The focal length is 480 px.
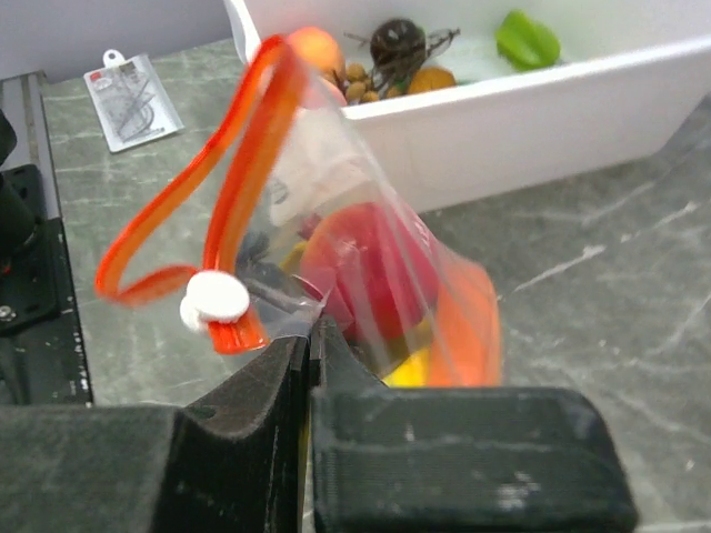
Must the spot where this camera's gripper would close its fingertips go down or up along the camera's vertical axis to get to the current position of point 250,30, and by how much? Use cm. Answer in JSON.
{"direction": "up", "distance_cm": 20.3}

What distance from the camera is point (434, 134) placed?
34.8 cm

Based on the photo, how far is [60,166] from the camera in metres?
0.491

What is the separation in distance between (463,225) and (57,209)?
39.0cm

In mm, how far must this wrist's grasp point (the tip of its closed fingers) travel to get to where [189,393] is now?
235

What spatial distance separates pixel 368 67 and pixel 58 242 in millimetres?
387

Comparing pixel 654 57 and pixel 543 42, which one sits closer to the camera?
pixel 654 57

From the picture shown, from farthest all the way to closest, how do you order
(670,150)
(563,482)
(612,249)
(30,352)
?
(670,150)
(612,249)
(30,352)
(563,482)

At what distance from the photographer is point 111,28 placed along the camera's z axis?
1.954ft

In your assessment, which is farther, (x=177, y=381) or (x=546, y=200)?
(x=546, y=200)

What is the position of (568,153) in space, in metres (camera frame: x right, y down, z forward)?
(0.188, -0.100, 0.435)

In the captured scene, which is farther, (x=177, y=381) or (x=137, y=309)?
(x=137, y=309)

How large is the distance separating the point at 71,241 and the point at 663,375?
501 mm

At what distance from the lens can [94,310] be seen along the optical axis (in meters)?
0.385

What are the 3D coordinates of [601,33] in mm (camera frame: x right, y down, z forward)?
(272, -258, 542)

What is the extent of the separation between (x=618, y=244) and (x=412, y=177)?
0.656ft

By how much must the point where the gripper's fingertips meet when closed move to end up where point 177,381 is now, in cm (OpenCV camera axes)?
(-11.9, 6.7, 20.1)

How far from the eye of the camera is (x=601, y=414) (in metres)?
0.342

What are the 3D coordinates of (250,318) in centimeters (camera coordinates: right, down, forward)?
(-2.7, 1.3, 12.1)

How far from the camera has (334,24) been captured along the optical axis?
548mm

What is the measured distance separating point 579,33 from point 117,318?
582 mm

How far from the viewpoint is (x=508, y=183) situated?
1.474ft

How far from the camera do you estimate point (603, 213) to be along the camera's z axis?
0.458 m

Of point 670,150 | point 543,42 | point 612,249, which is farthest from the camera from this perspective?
point 543,42

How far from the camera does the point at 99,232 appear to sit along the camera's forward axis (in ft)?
1.428

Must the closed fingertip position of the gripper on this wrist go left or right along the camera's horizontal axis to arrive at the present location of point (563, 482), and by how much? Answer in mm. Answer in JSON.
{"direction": "right", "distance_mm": 26}

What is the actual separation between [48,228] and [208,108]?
22.2 cm
